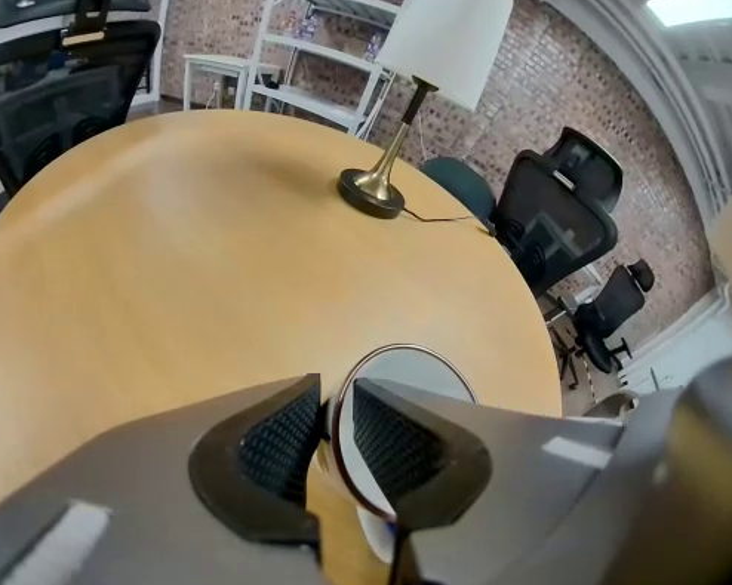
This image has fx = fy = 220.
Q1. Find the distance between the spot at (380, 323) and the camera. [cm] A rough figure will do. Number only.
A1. 24

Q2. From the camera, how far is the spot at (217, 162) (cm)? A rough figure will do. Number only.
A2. 27

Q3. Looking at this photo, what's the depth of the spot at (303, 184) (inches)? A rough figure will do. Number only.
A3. 13

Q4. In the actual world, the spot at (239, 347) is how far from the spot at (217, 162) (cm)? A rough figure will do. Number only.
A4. 31

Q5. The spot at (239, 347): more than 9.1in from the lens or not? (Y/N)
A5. N

